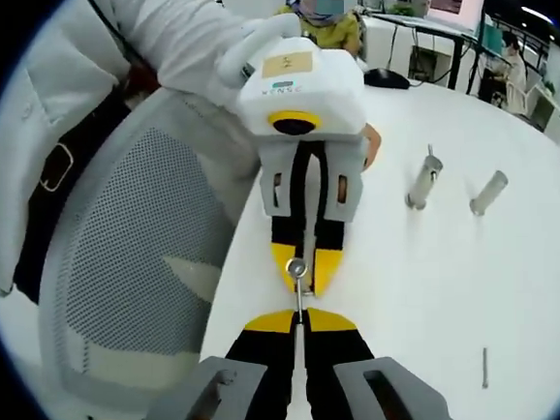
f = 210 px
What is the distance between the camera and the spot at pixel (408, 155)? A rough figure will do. I'd estimate 23 centimeters.
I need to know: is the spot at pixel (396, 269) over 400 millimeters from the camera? No
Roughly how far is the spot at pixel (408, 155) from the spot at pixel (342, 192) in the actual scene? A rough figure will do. Just about 17 centimeters.
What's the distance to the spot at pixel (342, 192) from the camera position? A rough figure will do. It's roughly 14 centimeters from the lens.
